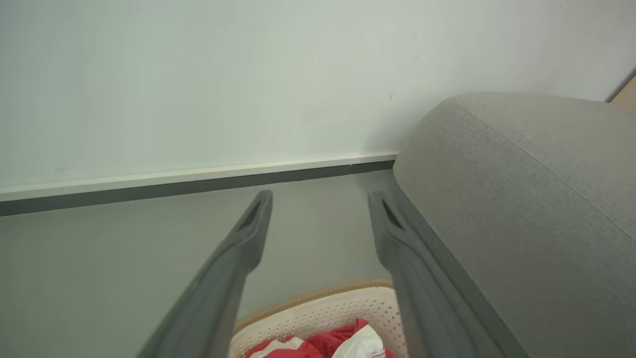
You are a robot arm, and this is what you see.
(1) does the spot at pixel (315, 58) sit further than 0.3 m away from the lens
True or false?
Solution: True.
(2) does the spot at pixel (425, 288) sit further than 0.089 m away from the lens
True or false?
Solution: False.
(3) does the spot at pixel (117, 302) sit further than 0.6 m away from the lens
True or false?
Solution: False.
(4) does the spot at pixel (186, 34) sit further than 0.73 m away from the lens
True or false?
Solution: False.
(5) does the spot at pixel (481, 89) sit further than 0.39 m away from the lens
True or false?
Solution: True.
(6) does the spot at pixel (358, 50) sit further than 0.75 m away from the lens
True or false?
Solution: False.
